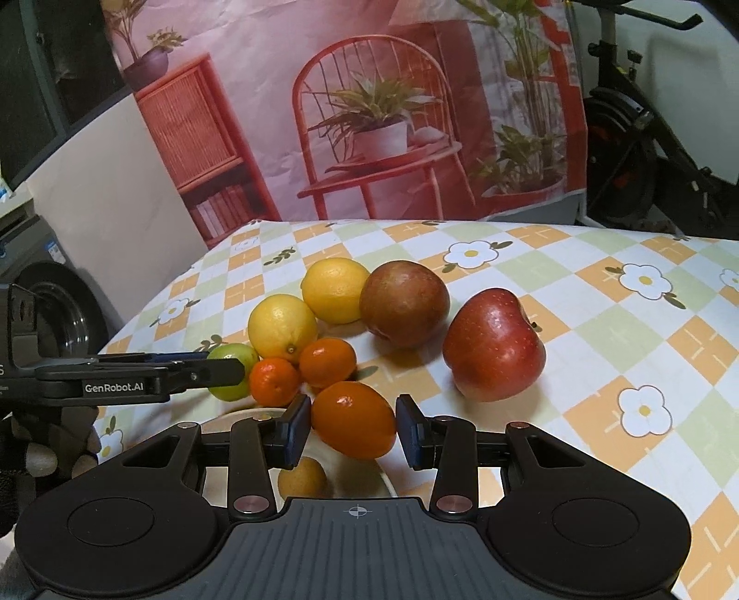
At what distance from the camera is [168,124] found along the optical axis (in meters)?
0.634

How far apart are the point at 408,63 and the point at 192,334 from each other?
79.1cm

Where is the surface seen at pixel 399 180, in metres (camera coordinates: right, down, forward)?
(0.121, -0.378, 0.857)

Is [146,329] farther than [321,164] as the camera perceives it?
No

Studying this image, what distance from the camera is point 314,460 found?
0.596ft

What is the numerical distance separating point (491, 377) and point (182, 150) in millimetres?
835

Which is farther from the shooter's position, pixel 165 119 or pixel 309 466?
pixel 165 119

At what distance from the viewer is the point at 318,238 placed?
0.474m

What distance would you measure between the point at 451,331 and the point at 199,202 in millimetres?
786

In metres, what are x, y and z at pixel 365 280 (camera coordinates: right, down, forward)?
(0.009, -0.034, 0.281)

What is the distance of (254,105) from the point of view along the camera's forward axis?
26.28 inches

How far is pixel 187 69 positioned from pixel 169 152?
0.702 feet

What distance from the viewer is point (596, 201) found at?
3.249ft

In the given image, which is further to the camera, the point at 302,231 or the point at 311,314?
the point at 302,231

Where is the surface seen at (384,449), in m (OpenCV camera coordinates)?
(0.013, 0.054, 0.140)

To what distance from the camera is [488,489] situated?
15.7 centimetres

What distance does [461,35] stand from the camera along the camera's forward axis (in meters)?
0.633

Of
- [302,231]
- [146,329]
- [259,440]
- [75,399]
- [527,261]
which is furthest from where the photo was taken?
[302,231]

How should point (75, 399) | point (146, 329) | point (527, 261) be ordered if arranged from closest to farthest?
point (75, 399) < point (527, 261) < point (146, 329)

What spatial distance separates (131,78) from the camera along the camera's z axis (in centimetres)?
53.6

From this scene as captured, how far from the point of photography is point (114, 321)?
120.0cm

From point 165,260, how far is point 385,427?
1.237m

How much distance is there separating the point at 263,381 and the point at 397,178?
0.769m
